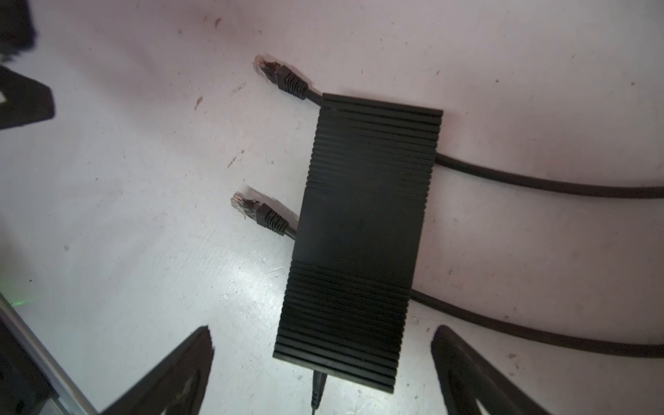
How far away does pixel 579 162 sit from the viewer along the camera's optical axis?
13.7 cm

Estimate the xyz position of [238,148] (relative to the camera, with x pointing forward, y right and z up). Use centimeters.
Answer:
(17.8, -6.1, 4.2)

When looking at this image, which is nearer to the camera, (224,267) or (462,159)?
(462,159)

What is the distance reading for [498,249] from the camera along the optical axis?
0.463ft

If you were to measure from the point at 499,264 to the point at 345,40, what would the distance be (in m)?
0.173

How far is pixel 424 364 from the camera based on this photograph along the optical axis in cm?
14.4

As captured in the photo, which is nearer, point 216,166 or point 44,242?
point 216,166

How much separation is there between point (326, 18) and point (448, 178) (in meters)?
0.140

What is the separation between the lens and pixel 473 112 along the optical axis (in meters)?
0.150

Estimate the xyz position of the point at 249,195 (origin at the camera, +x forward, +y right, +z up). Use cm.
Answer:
(17.4, -5.2, 0.8)

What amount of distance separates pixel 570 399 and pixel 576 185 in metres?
0.112

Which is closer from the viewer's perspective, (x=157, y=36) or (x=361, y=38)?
(x=361, y=38)

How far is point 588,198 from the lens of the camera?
0.135m

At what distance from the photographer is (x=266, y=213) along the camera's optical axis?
0.157 metres

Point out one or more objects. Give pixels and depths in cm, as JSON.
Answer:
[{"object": "thin power lead", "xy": [318, 392], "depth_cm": 14.4}, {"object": "black ribbed switch", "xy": [362, 233], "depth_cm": 12.9}]

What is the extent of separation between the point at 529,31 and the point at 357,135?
0.429 feet

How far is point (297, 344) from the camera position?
12.8 cm

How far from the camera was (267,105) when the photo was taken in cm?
17.6
